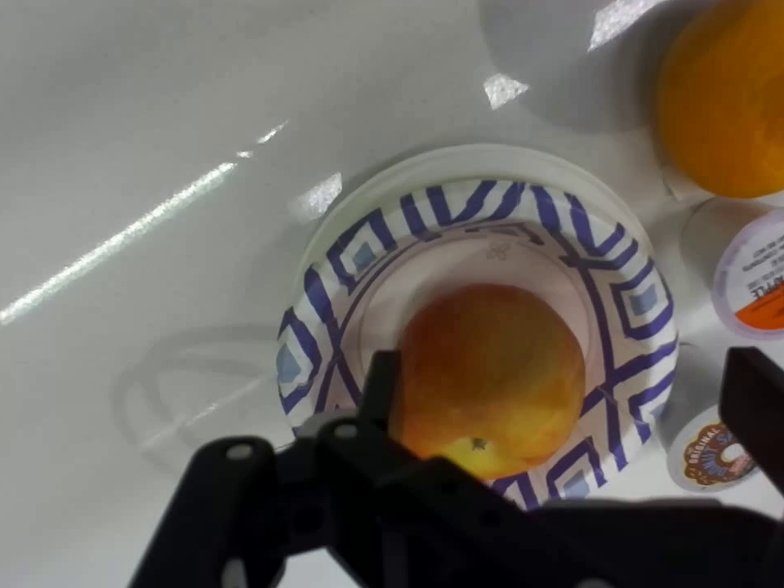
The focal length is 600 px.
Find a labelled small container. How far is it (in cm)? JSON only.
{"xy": [768, 254], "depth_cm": 20.3}
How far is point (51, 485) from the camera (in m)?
0.276
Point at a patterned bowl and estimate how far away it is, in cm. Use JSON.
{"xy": [536, 227], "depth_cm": 20.7}
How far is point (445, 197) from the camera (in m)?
0.195
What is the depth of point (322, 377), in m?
0.231
